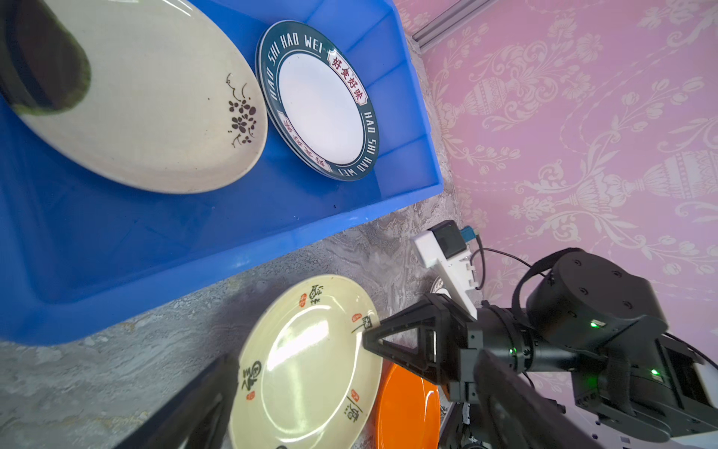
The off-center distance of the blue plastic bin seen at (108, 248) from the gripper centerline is 0.154 meters left.
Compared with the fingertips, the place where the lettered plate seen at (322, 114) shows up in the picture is higher.
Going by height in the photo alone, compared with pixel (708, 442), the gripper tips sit higher.
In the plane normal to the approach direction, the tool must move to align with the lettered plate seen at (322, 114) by 0.037 meters left and 0.058 meters up.
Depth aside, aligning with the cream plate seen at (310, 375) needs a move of 0.041 meters left and 0.134 meters down.
